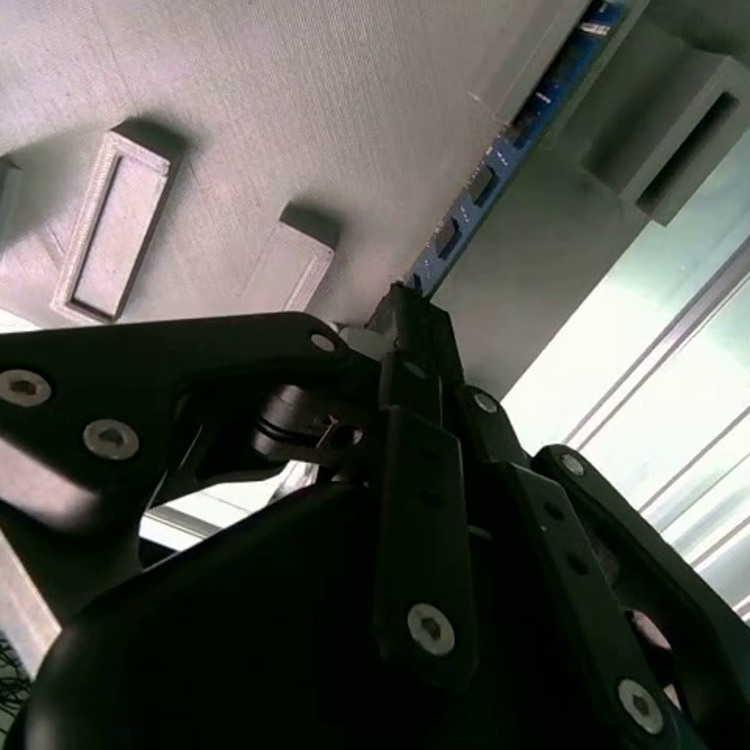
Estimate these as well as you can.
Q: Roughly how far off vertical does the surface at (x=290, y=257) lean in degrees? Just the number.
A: 79
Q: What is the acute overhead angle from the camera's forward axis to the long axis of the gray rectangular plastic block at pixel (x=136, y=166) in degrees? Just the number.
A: 31
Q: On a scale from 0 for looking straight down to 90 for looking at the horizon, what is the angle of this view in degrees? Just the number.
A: 31
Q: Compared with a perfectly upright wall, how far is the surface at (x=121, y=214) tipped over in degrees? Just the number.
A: 87
